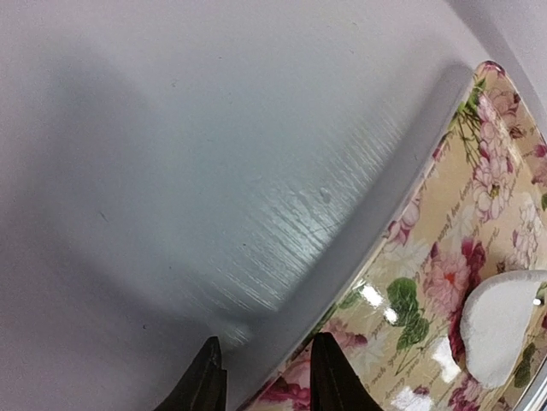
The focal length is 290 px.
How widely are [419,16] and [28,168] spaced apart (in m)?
0.187

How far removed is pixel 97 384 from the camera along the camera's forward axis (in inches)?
3.50

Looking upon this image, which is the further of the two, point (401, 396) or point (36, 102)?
point (401, 396)

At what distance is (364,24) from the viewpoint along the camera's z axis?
0.350ft

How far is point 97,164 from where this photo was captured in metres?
0.089

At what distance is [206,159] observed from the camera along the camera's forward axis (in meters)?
0.096

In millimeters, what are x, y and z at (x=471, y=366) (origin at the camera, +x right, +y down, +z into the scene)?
(112, 91, 114)

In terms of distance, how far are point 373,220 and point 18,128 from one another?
144 millimetres

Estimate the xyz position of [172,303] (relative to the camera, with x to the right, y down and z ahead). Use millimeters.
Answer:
(-33, 36, 95)

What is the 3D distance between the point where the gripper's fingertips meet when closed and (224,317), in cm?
1.9

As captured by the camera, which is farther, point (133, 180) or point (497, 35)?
point (497, 35)

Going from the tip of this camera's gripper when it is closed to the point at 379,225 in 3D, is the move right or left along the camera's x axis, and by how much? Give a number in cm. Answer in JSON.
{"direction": "right", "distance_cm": 4.4}

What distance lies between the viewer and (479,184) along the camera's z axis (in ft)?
0.385

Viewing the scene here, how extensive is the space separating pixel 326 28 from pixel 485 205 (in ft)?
0.374

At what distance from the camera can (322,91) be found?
0.339ft

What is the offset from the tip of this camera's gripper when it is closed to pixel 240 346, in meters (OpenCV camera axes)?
(-0.010, 0.003, 0.006)

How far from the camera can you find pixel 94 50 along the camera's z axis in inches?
3.40

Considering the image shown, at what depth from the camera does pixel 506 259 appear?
4.89 inches

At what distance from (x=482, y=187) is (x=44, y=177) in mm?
191

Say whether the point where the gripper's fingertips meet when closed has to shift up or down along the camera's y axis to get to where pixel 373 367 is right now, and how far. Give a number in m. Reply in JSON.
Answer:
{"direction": "down", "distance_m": 0.021}

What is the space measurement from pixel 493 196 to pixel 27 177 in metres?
0.211

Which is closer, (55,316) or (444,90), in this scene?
(55,316)

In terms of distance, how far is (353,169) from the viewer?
0.106 metres

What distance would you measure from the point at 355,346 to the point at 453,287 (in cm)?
5.6

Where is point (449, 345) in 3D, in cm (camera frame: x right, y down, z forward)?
(9.4, 7.4, 11.6)
